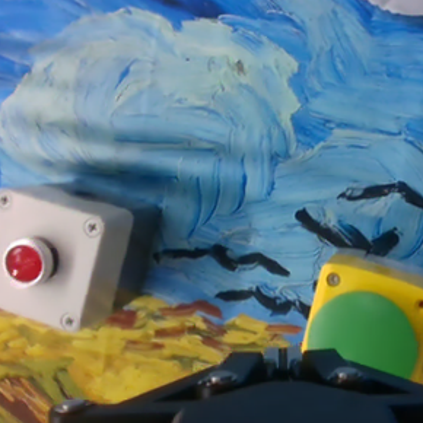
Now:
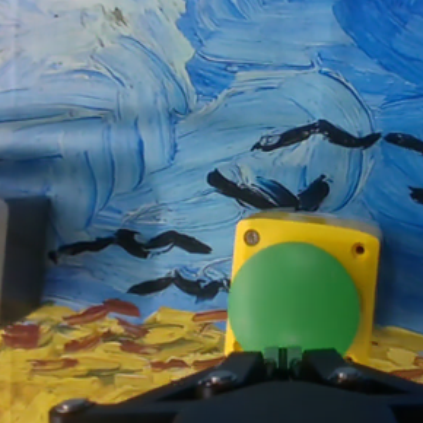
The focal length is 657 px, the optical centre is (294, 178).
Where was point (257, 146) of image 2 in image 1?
[342, 195]
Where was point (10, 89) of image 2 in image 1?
[141, 114]
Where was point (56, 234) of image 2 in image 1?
[161, 239]
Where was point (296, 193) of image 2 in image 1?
[370, 239]
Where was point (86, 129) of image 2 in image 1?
[201, 158]
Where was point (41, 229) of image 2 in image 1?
[151, 234]
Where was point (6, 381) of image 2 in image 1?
[101, 352]
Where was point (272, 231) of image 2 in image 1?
[351, 277]
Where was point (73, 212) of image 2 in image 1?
[179, 224]
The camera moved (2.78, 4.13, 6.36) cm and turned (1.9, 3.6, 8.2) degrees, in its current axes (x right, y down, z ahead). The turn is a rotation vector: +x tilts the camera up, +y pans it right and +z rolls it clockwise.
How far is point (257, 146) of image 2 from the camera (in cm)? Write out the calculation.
Match in image 1: (342, 195)
Lens distortion: small
Corrected for the turn = (342, 195) rotated by (-1.9, -3.6, -8.2) degrees = (304, 213)
Disparity in y = 213 - 146 = 67 px
Pixels from centre = 213 - 178 = 35 px
Depth = (focal length * move down - pixels from centre * move ahead) / disparity = (657 * 4.13 - 35 * 6.36) / 67 = (2713.41 - 222.6) / 67 = 2490.81 / 67 = 37.2 cm
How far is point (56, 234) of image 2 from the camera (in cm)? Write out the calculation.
Match in image 1: (161, 239)
Lens distortion: small
Corrected for the turn = (161, 239) rotated by (-1.9, -3.6, -8.2) degrees = (129, 284)
Disparity in x = 129 - 56 = 73 px
Pixels from centre = 129 - 294 = -165 px
Depth = (focal length * move right - pixels from centre * move ahead) / disparity = (657 * 2.78 - (-165) * 6.36) / 73 = (1826.46 - (-1049.4)) / 73 = 2875.86 / 73 = 39.4 cm
